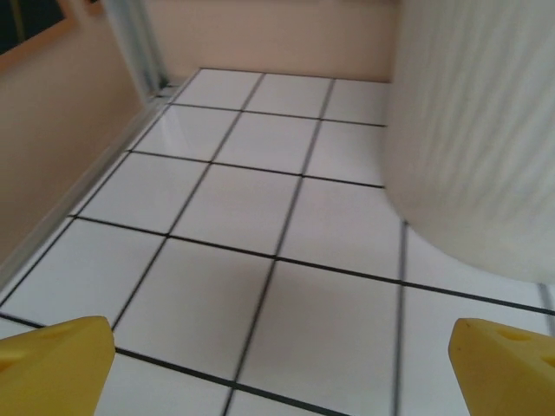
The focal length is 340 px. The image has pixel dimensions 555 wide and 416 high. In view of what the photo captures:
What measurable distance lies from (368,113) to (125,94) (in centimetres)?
33.0

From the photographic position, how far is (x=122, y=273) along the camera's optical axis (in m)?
0.28

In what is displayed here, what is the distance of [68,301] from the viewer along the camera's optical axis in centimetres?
26.6

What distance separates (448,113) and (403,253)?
11.6 centimetres

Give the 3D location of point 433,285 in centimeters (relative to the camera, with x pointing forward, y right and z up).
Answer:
(25.5, 11.8, -5.7)

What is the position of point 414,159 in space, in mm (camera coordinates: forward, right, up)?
(256, 104, 37)

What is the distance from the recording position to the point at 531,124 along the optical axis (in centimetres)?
17.2

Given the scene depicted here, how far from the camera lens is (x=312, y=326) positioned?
0.790ft

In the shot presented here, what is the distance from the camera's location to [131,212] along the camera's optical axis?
0.33 metres

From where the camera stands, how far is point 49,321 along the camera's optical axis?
0.26m

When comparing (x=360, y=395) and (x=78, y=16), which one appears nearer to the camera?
(x=360, y=395)

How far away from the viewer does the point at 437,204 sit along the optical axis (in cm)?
25.3

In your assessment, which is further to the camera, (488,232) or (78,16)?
(78,16)

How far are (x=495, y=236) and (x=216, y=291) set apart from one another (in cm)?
20.2

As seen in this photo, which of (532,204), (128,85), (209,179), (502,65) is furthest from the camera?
(128,85)

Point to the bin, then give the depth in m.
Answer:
(477, 130), 0.196 m

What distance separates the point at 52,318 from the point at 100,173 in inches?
6.78

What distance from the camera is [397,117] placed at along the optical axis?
0.27m
